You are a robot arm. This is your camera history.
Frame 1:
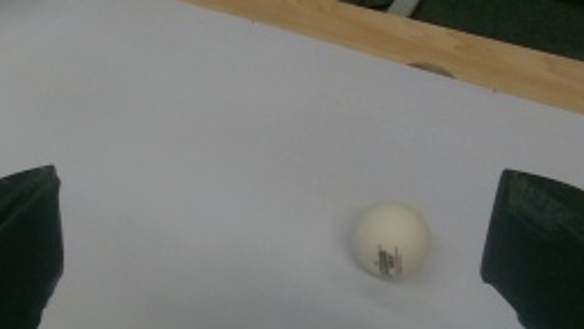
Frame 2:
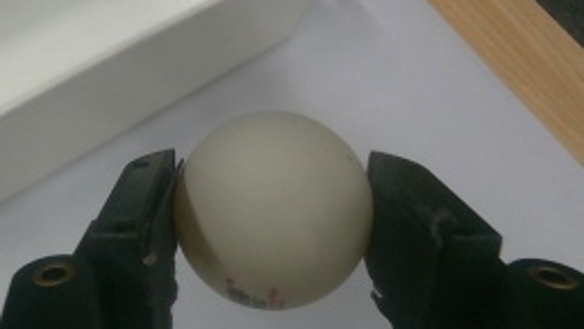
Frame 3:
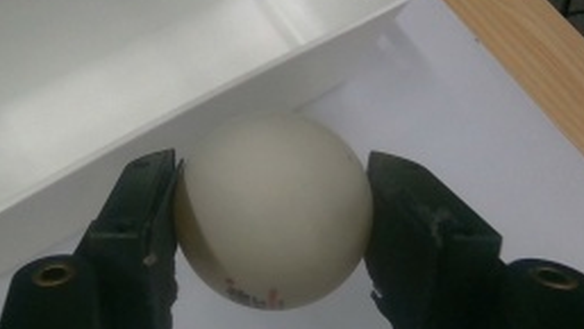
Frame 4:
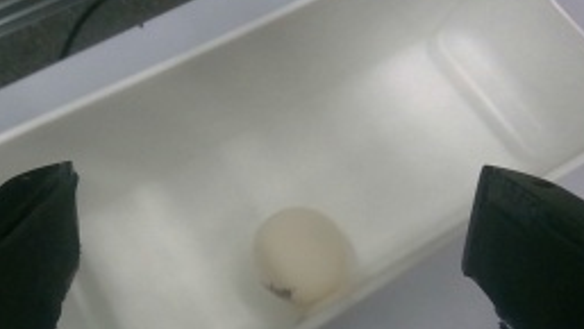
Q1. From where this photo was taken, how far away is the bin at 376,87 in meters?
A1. It's 0.273m away.

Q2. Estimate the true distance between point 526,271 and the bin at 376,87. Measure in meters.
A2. Roughly 0.199m in a straight line.

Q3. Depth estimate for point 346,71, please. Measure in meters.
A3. 0.257m from the camera.

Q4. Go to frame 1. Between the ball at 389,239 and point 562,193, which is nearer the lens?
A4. That's point 562,193.

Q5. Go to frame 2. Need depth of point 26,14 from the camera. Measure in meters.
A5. Looks like 0.266m.

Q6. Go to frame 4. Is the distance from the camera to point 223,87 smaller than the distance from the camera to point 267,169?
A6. yes

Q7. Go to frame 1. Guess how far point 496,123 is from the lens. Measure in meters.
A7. Maybe 0.371m.

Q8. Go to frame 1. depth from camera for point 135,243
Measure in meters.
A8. Estimated at 0.279m.

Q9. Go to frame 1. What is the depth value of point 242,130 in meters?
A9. It's 0.346m away.

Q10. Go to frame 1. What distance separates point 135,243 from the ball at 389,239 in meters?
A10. The distance is about 0.141m.

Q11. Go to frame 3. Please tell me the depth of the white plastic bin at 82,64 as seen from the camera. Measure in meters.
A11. About 0.278m from the camera.

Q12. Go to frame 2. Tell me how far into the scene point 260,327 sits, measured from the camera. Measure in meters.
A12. I'd say 0.264m.

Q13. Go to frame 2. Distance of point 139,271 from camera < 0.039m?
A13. no

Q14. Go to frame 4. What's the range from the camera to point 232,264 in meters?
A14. Looks like 0.231m.

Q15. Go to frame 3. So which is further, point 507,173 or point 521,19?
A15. Point 521,19, I'd say.

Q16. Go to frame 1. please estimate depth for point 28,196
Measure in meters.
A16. Approximately 0.073m.

